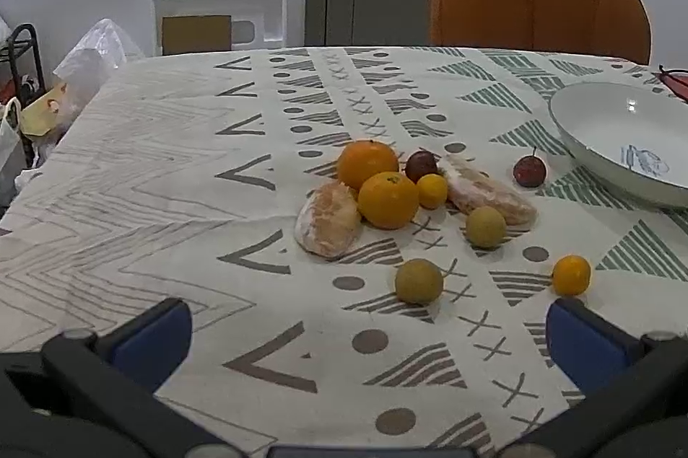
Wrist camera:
**Would shifting the dark red fruit at column 528, row 170 to the left, in the camera's view, reduce its clearance from the dull yellow-brown round fruit at column 415, row 280?**
yes

**With the origin at the dull yellow-brown round fruit at column 415, row 280 and x increasing to the right in the image, is the dark red fruit at column 528, row 170's x coordinate positive or negative?**
positive

**If you faced the camera, which of your ears, right or left, would be nearer to the white plate at column 656, row 147?**
left

